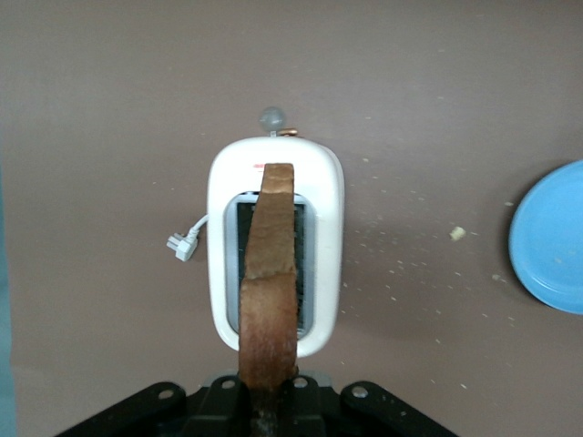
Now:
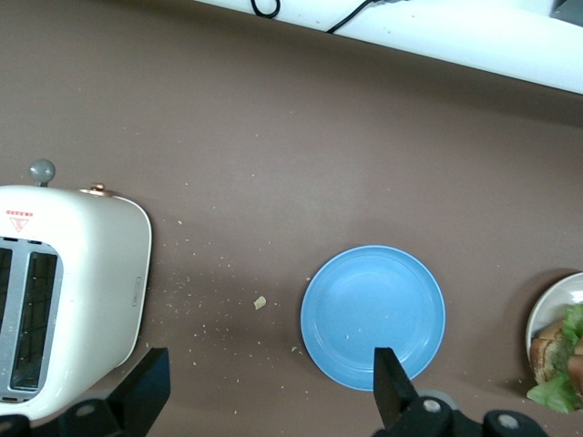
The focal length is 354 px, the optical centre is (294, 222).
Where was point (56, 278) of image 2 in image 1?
[308, 226]
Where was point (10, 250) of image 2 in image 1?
[253, 204]
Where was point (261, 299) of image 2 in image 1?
[458, 229]
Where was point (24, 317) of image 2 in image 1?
hidden
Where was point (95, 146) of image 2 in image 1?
[268, 92]
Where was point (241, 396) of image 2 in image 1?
[443, 326]
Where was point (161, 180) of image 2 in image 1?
[341, 118]
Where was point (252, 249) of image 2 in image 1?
[445, 179]
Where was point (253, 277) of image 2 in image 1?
[448, 208]
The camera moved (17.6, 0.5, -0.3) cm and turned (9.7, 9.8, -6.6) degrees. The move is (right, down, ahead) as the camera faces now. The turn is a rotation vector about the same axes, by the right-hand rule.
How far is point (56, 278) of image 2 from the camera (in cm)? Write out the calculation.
In image 1: (308, 226)
Lens distortion: small
Without the rotation = (308, 226) rotated by (-9.7, -9.8, 6.6) degrees = (243, 285)
Shift in x = 243 - 56 = 187 px
Pixels from centre = 243 - 294 = -51 px
Depth = (focal length * move right - pixels from centre * move ahead) / shift = (354 * 17.6 - (-51) * (-0.3)) / 187 = (6230.4 - 15.3) / 187 = 6215.1 / 187 = 33.2 cm
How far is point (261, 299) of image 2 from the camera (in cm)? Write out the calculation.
In image 1: (458, 229)
Lens distortion: small
Without the rotation = (458, 229) rotated by (-9.7, -9.8, 6.6) degrees = (387, 302)
Shift in x = 387 - 261 = 126 px
Pixels from centre = 387 - 294 = 93 px
Depth = (focal length * move right - pixels from centre * move ahead) / shift = (354 * 17.6 - 93 * (-0.3)) / 126 = (6230.4 - (-27.9)) / 126 = 6258.3 / 126 = 49.7 cm
